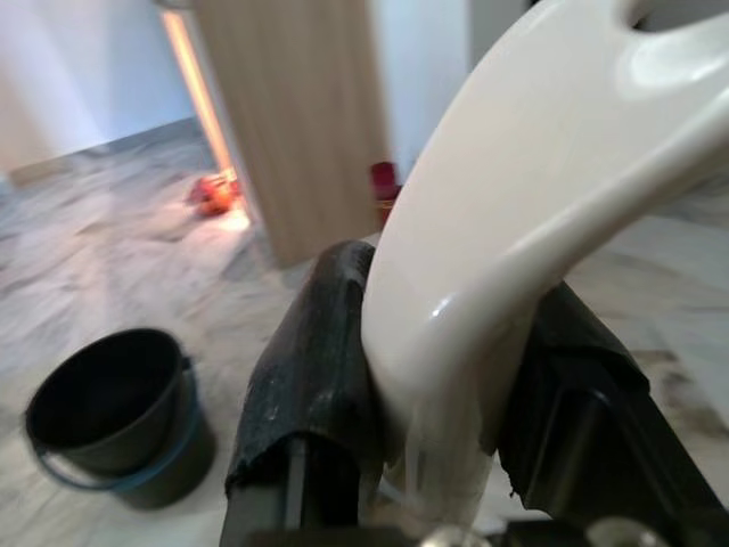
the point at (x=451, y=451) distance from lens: 2.7 inches
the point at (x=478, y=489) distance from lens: 3.3 inches
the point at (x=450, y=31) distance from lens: 37.8 inches
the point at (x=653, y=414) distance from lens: 2.8 inches
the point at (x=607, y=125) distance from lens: 2.2 inches
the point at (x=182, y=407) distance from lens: 35.2 inches
